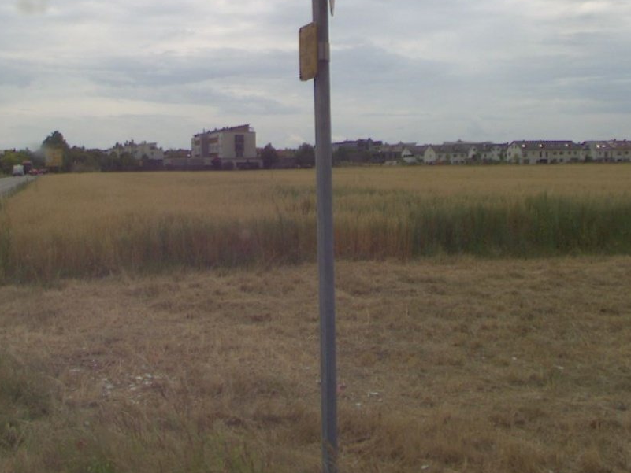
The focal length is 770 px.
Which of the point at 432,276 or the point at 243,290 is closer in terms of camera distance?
the point at 243,290

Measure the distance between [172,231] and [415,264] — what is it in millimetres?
3914

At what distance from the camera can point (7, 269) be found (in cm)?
1210

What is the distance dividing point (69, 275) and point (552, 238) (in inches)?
345

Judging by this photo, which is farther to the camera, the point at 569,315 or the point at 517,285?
the point at 517,285

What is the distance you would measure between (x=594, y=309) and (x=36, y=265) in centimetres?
786

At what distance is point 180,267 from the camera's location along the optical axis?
37.9ft

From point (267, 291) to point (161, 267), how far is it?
233cm

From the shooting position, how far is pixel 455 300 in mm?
9741

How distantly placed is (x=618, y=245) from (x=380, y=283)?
647 centimetres

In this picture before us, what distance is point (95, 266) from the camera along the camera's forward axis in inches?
465

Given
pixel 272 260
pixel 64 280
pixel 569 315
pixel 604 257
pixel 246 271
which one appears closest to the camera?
pixel 569 315

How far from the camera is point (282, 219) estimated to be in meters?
13.0

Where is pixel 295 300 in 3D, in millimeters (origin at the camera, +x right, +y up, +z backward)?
(-267, -720, -9311)

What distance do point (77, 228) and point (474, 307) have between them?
6996mm

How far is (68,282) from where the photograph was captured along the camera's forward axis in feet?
34.5

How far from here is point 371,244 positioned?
13.3 meters

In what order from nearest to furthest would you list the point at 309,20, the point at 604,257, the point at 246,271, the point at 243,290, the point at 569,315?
the point at 309,20, the point at 569,315, the point at 243,290, the point at 246,271, the point at 604,257

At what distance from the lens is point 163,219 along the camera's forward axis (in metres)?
12.9

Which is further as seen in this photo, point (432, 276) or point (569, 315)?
point (432, 276)

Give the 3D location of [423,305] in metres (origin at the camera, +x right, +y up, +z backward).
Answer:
(1.22, -0.75, -9.27)

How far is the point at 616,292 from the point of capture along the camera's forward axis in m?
10.6

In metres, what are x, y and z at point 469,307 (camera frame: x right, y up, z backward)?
(1.68, -0.74, -8.98)
